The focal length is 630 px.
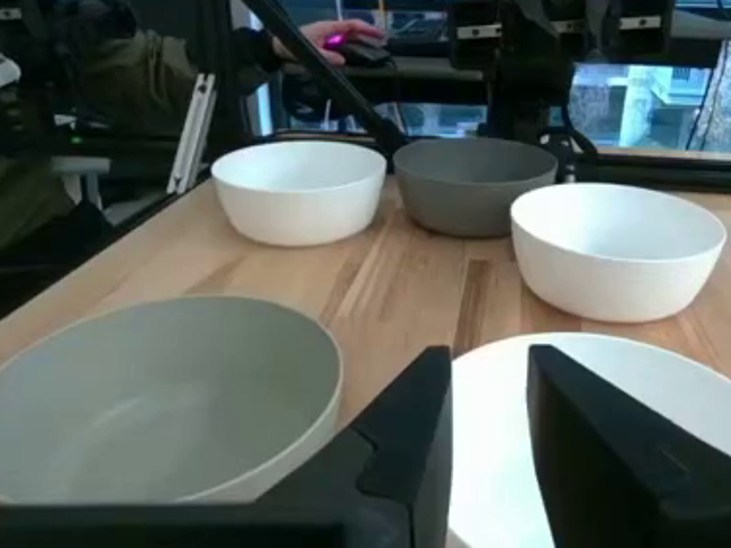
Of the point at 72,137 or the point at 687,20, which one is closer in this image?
the point at 72,137

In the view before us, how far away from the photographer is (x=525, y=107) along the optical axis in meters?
0.689

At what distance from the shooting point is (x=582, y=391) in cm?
8.2

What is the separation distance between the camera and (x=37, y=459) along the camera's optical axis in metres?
0.308

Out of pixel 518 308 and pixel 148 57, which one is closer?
pixel 518 308

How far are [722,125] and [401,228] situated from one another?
2.835 m

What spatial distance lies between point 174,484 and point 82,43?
2.222 feet

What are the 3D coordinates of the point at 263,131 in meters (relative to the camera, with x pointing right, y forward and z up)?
(-0.136, 0.878, 0.195)

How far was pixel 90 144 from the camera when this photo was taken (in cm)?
84.3

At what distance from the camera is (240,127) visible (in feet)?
2.550

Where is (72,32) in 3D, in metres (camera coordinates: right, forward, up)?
(-0.345, 0.785, 0.288)

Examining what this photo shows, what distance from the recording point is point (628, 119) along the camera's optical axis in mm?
2904

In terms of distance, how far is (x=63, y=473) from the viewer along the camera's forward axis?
322 millimetres

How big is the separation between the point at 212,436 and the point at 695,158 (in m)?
0.710

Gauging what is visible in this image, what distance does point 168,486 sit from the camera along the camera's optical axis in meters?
0.308

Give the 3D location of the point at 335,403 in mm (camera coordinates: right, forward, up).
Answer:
(-12, 270, -55)

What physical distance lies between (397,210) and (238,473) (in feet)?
1.214

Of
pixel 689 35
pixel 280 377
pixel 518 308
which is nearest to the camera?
pixel 280 377

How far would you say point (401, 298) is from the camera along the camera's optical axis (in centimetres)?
47.5

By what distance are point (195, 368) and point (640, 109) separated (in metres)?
3.006

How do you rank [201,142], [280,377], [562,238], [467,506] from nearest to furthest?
[467,506] < [280,377] < [562,238] < [201,142]

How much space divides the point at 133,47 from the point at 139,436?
62.6cm
